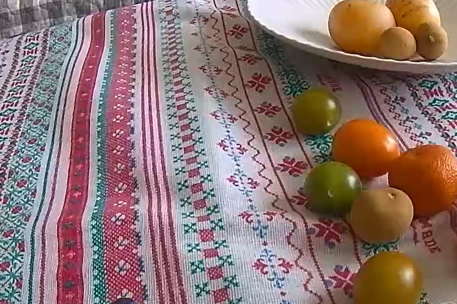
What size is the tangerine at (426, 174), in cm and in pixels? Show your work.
Actual size ≈ 3.4 cm
Opposite edges: (407, 151), (451, 205)
Apparent size = √((451 - 407)² + (205 - 151)²) = 70 px
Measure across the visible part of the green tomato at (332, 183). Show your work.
Actual size ≈ 2.7 cm
Opposite edges: (315, 211), (346, 164)
Apparent size = √((346 - 315)² + (211 - 164)²) = 56 px
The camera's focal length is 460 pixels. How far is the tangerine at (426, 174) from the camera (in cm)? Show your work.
Distance from the camera = focal length · actual size / apparent size = 460 · 3.4 / 70 = 22.3 cm
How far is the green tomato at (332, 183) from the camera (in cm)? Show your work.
Distance from the camera = focal length · actual size / apparent size = 460 · 2.7 / 56 = 22.2 cm
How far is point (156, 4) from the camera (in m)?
0.392
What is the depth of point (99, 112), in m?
0.277
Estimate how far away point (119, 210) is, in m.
0.219
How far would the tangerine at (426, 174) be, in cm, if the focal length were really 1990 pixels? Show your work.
Distance from the camera = focal length · actual size / apparent size = 1990 · 3.4 / 70 = 96.7 cm
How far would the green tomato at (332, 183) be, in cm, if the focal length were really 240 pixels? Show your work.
Distance from the camera = focal length · actual size / apparent size = 240 · 2.7 / 56 = 11.6 cm
